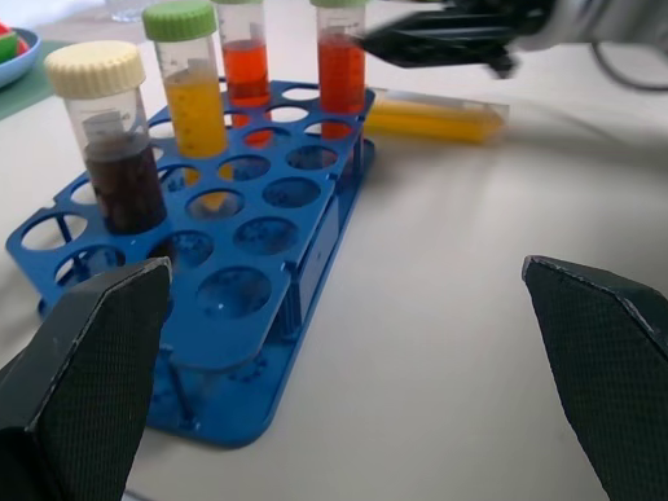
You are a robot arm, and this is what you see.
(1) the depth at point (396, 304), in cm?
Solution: 24.3 cm.
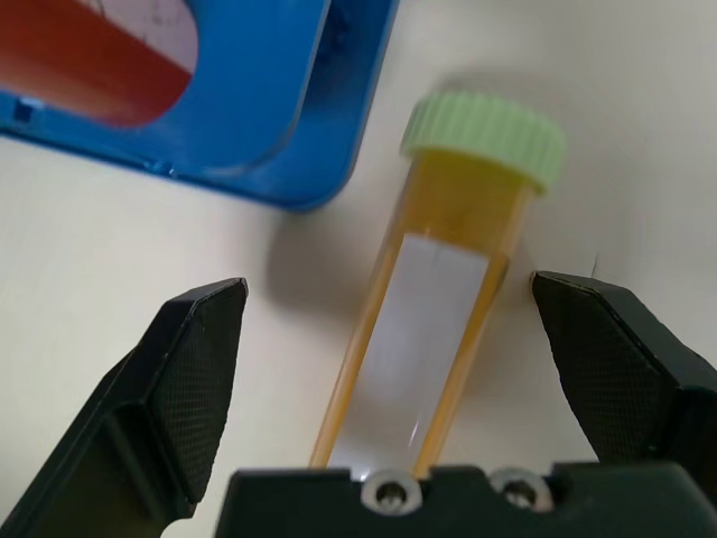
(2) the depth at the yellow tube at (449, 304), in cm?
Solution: 9.1 cm.
